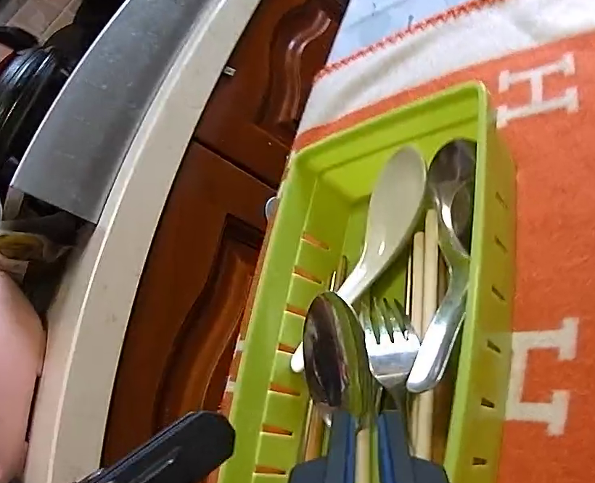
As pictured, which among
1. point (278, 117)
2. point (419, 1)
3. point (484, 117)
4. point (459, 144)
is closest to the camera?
point (484, 117)

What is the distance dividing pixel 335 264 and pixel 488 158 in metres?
0.116

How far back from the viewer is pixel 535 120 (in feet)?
0.631

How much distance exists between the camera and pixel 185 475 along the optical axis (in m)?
0.123

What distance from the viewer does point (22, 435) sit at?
12.92 inches

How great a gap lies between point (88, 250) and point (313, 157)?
0.225 meters

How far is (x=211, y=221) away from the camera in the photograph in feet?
1.332

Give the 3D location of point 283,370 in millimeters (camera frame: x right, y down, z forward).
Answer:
(-8, 63, 212)

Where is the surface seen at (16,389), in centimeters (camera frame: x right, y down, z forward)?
(-26.2, 12.0, 32.9)

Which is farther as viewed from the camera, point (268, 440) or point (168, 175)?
point (168, 175)

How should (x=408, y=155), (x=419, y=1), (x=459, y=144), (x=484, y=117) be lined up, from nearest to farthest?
(x=484, y=117) → (x=459, y=144) → (x=408, y=155) → (x=419, y=1)

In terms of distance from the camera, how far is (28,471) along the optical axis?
307 mm

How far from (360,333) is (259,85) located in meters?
0.376

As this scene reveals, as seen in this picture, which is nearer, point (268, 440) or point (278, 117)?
point (268, 440)

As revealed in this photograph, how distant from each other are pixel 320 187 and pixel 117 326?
0.592 feet

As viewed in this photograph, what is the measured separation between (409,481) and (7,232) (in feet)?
1.399

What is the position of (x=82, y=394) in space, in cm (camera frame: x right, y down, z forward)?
(-15.6, 10.1, 27.5)

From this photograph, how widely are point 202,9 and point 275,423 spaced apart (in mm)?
487

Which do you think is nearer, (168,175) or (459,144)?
(459,144)

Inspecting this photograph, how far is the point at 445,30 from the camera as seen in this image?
280 mm

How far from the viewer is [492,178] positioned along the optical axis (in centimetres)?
15.4

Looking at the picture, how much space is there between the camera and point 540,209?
171mm

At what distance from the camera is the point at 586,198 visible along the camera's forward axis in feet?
0.513
